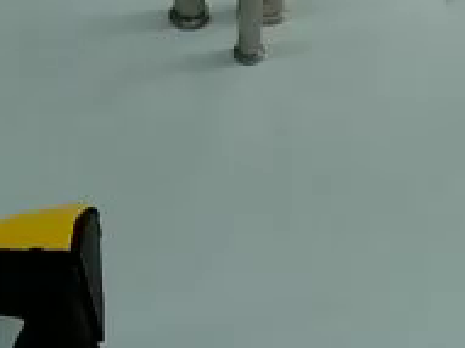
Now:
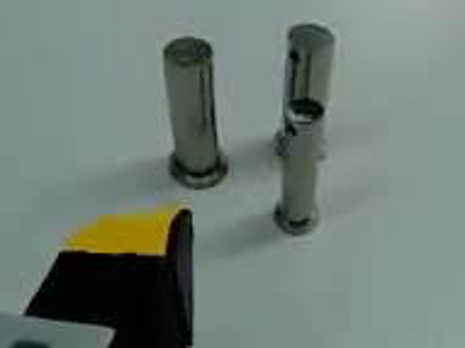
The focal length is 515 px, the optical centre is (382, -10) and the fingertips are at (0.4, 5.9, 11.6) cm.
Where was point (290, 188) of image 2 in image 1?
[242, 29]
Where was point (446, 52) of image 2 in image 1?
out of view
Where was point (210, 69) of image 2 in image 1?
out of view
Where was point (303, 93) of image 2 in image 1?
out of view
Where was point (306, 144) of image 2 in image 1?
out of view
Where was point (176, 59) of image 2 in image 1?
out of view
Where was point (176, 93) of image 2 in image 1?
out of view
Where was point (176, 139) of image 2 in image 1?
out of view
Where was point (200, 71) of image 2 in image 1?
out of view
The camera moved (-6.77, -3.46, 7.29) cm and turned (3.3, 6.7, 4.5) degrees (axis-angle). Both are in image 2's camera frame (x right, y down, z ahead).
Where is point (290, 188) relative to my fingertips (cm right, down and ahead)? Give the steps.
In image 1: (242, 29)
Lens distortion: too large to triangulate
Depth ≈ 18.1 cm
Right of the camera ≈ -3.4 cm
Down from the camera ≈ 7.5 cm
Offset = (right, down, depth) - fingertips = (-3.4, 7.5, 18.1) - (0.4, 5.9, 11.6) = (-3.8, 1.6, 6.5) cm
Would closing now pinch that exact spot? no
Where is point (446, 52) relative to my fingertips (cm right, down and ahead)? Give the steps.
In image 1: out of view, so can't triangulate
Depth ≈ 32.5 cm
Right of the camera = (x - centre x) * depth / focal length = (446 - 382) * 32.5 / 515 = 4.0 cm
Down from the camera = (y - centre y) * depth / focal length = (52 - (-10)) * 32.5 / 515 = 3.9 cm
Offset = (right, down, depth) - fingertips = (4.0, 3.9, 32.5) - (0.4, 5.9, 11.6) = (3.6, -2.0, 20.9) cm
Would closing now pinch that exact spot? no
